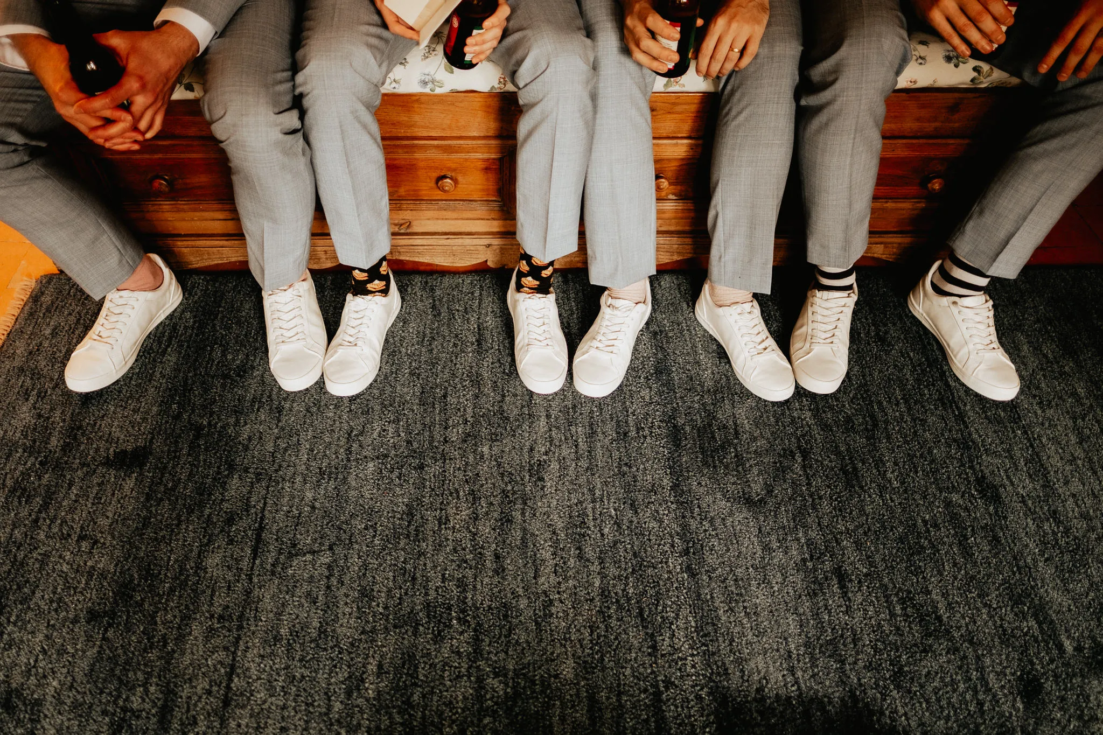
From the image, estimate how long the white sneaker at 967,338 really is.

0.29 m

What is the length of the rubber sole at 132,356 at its widest or tallest, whichever is longer?

0.27 m

the white sneaker at 967,338 how wide

0.12 m

What is the depth value of the floral cushion at 490,78?

1.31 m

